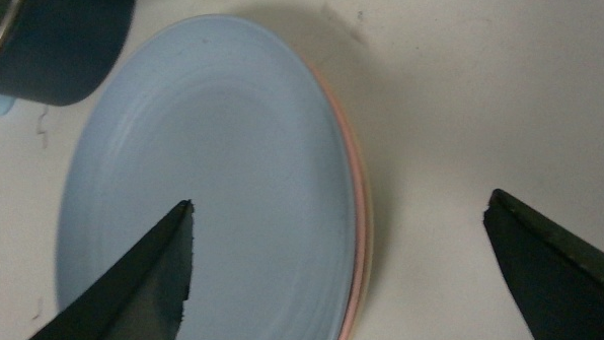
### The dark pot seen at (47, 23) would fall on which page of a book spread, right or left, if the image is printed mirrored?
right

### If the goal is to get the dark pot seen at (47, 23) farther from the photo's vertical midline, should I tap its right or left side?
right

